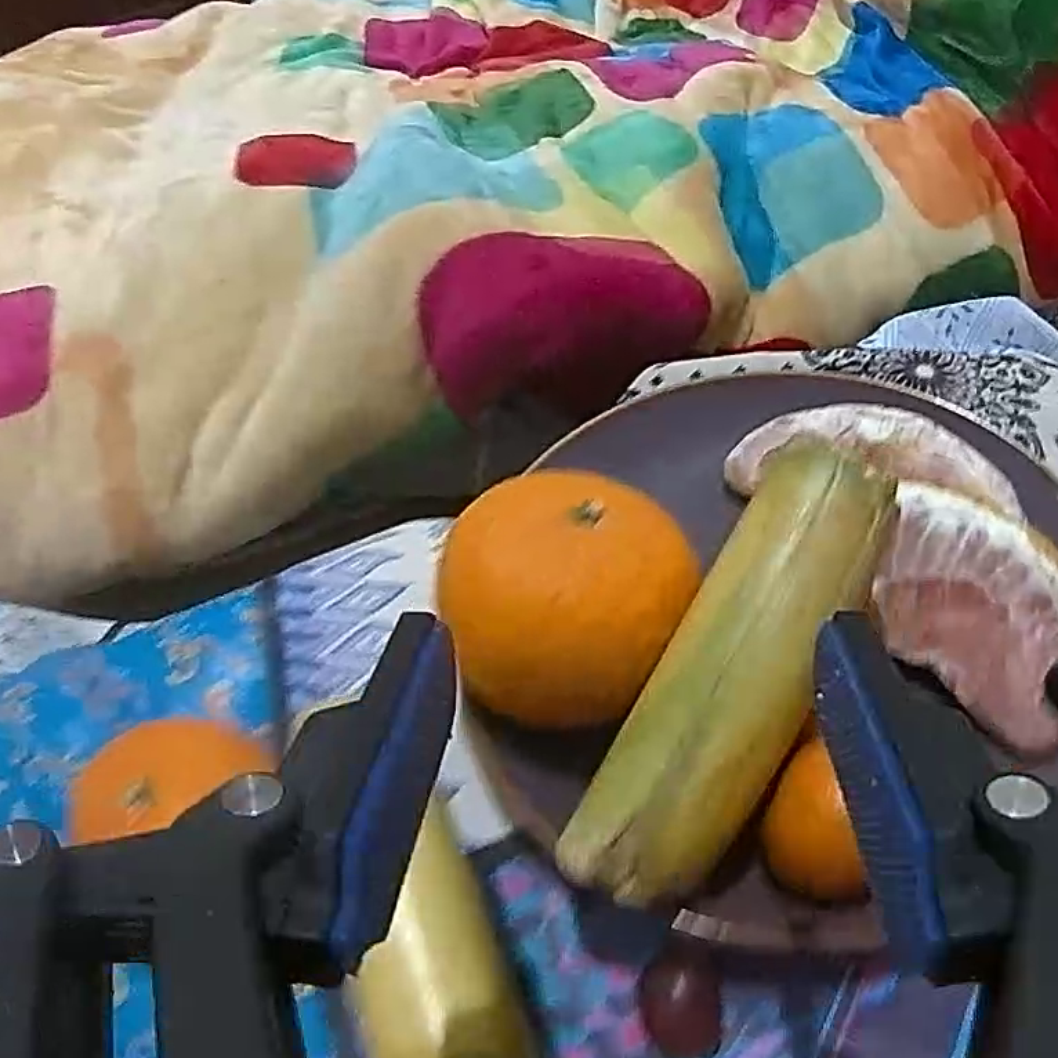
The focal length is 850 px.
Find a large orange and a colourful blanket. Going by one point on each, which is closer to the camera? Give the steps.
Large orange: at (569, 576), depth: about 19.0 cm
Colourful blanket: at (133, 296), depth: about 41.1 cm
Depths: 19.0 < 41.1
Answer: large orange
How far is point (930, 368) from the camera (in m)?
0.316
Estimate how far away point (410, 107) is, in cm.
57.3
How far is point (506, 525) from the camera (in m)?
0.197
